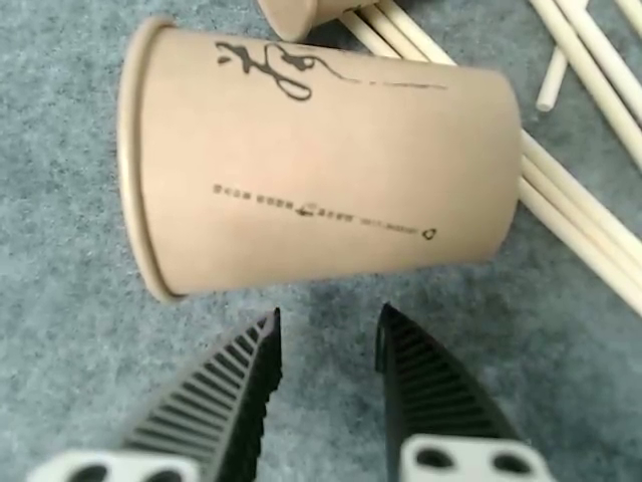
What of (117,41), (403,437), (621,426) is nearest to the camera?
(403,437)

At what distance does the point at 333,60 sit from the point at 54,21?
5.61 inches

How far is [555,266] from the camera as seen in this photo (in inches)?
5.60

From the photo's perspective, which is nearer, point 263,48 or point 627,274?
point 263,48

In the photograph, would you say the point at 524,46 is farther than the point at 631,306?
Yes

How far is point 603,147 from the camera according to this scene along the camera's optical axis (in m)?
0.149

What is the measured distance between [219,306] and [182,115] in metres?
0.075

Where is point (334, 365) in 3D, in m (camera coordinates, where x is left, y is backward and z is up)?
(-0.005, -0.142, -0.038)

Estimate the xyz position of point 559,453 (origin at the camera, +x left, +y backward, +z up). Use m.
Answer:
(-0.069, -0.131, -0.060)

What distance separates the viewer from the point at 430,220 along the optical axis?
0.098 metres

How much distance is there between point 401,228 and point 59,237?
0.125 meters

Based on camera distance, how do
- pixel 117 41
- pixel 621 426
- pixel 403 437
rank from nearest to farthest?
pixel 403 437, pixel 621 426, pixel 117 41

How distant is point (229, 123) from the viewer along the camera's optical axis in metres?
0.091

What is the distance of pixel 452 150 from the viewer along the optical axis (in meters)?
0.095

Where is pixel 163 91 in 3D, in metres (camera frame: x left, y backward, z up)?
(0.031, -0.091, 0.030)

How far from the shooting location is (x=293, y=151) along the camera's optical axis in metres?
0.091

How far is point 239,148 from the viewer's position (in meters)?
0.091

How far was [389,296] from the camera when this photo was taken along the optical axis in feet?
0.475

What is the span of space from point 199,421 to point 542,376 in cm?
10.3

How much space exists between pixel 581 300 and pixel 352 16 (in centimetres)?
11.9

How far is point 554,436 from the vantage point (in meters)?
0.132

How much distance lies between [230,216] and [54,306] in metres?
0.098

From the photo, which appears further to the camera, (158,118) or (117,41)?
(117,41)
